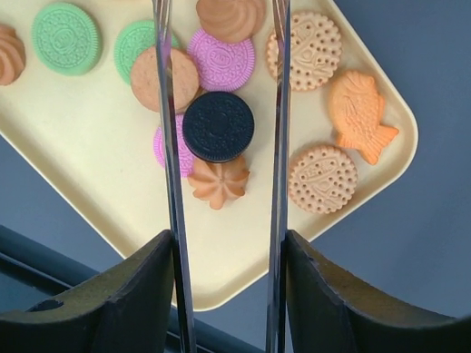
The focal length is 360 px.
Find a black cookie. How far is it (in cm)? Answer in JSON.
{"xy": [218, 121], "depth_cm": 22.6}
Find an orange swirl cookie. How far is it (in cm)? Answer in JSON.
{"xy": [230, 7], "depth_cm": 20.9}
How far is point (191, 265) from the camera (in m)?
0.279
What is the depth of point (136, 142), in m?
0.252
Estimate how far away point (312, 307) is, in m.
0.092
